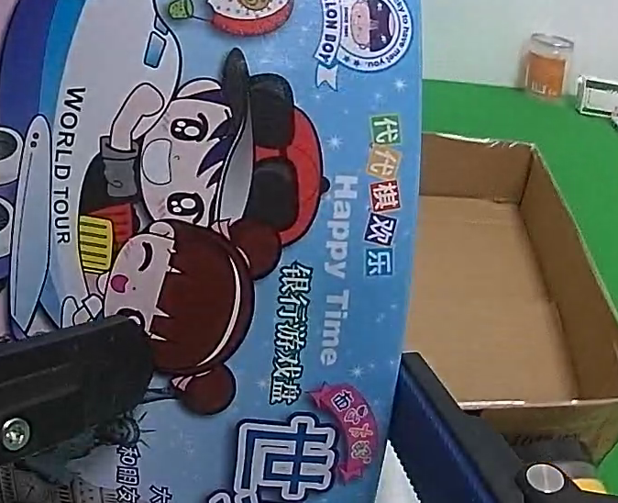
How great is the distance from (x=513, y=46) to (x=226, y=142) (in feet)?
3.212

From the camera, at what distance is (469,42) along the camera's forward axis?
0.948 m

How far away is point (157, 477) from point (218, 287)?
4.4 cm

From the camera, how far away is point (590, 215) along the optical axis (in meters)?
0.606

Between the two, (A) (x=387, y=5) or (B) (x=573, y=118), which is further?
(B) (x=573, y=118)

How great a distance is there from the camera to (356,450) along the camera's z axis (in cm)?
11.6

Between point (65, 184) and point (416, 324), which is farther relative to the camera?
point (416, 324)

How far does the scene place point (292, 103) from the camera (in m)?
0.116

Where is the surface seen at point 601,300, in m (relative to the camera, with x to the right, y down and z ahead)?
(0.207, 0.037, 0.357)

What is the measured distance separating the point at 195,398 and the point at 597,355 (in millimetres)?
327

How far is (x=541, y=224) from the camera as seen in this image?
1.643 feet

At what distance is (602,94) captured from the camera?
86.2 cm

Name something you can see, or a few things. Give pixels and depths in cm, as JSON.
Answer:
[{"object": "upright game box", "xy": [172, 208], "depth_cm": 11.4}, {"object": "cardboard box", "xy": [539, 263], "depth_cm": 49.6}]

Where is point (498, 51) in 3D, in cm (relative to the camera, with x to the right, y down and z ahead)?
(36.2, -34.7, 95.1)

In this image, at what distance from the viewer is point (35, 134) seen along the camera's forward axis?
0.365 ft

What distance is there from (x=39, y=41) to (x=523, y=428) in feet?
0.937

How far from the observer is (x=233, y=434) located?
11.5 cm

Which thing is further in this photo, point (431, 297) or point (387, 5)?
point (431, 297)
